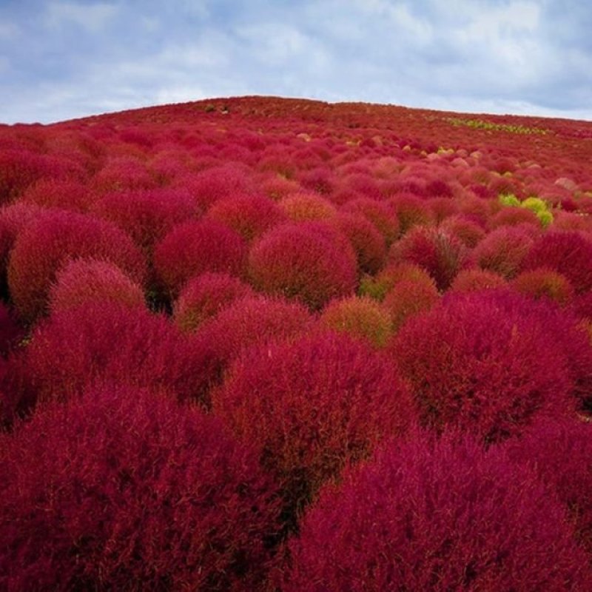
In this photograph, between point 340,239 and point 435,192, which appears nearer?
point 340,239

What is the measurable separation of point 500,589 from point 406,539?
0.98 feet

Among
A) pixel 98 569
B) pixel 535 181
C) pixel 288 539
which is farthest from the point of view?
pixel 535 181

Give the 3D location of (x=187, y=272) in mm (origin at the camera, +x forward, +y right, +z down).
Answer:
(4875, -964, -207)

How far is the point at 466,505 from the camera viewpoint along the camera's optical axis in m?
1.78

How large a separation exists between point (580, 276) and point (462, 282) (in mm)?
1544

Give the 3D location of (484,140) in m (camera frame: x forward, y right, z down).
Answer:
(26.91, 9.25, -7.61)

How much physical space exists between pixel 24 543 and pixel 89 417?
0.50 meters

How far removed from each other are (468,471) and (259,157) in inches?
428

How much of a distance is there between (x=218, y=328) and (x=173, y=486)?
5.56 feet

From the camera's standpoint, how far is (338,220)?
6.62 metres

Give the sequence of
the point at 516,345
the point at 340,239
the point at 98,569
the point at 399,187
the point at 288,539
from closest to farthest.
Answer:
the point at 98,569
the point at 288,539
the point at 516,345
the point at 340,239
the point at 399,187

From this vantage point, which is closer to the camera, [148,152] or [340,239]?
[340,239]

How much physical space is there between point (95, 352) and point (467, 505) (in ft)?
6.71

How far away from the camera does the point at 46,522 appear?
71.3 inches

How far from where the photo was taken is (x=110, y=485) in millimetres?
1862

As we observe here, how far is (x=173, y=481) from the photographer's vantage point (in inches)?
77.7

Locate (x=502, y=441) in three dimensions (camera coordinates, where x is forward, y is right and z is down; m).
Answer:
(3.12, 1.18, 0.83)

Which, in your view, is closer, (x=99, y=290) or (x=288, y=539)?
(x=288, y=539)

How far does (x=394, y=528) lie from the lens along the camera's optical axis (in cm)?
172

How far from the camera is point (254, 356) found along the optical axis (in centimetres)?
286

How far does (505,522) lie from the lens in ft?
5.80

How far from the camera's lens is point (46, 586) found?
1711 millimetres
